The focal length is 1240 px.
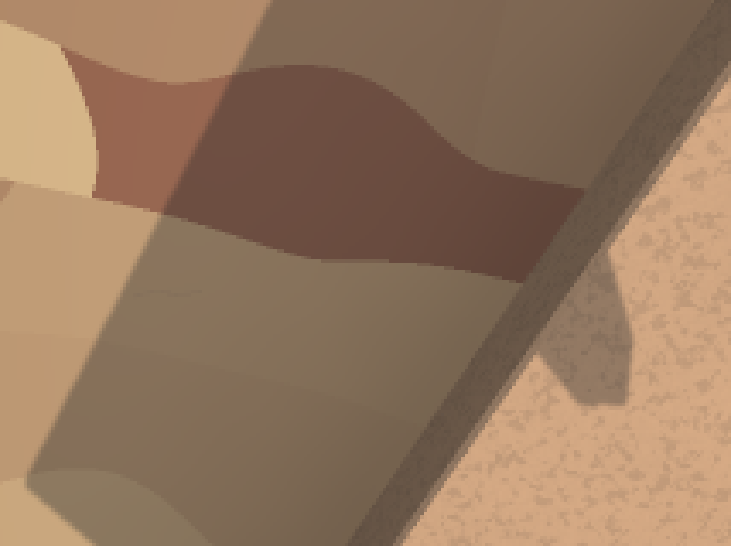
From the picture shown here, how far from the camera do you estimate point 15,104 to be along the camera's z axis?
16.6 centimetres

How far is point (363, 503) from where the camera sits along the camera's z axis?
0.595 feet

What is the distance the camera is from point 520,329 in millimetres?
153

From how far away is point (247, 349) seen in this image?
6.87 inches

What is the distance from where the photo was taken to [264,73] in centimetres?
16.0

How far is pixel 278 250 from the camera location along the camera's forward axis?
169 millimetres

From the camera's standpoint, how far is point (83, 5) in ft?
0.53
